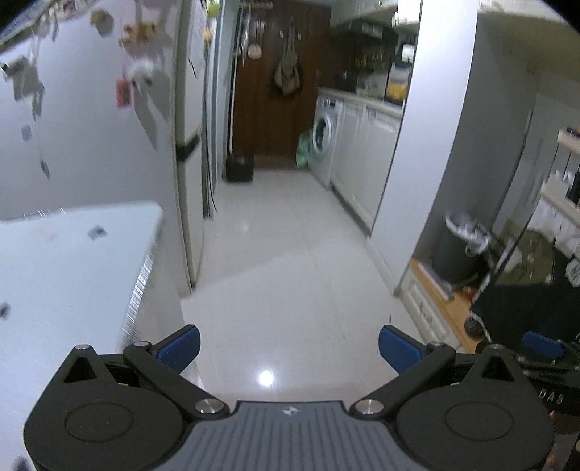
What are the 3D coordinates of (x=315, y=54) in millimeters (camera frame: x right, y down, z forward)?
(277, -2261, 2259)

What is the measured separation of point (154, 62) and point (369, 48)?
2.468 meters

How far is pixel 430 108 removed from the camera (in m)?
0.979

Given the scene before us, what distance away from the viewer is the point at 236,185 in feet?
7.644

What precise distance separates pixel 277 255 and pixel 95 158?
3.635 ft

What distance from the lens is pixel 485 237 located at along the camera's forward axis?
0.966 metres

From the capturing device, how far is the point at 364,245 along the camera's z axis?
177.6cm

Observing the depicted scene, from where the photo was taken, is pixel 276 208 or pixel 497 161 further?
pixel 276 208

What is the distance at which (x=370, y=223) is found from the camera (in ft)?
5.679

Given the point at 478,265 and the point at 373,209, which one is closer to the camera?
the point at 478,265

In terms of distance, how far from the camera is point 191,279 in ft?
4.127

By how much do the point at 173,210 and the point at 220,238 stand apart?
69.5cm

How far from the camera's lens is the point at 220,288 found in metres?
1.327

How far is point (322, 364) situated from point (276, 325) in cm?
27.5

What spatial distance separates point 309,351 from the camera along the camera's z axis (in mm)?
1098

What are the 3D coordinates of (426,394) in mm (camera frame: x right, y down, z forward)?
(37, 35, 60)

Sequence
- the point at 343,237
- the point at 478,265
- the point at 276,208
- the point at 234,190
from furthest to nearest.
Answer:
the point at 234,190 > the point at 276,208 > the point at 343,237 > the point at 478,265

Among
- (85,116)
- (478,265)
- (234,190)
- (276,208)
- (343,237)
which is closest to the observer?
(85,116)

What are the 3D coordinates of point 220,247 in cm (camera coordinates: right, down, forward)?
(-41.6, -10.0, 158.7)

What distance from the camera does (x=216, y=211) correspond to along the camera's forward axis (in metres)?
1.916

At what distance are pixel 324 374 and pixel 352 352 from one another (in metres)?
0.176

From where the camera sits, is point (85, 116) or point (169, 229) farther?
point (169, 229)

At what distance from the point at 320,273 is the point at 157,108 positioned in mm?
1145
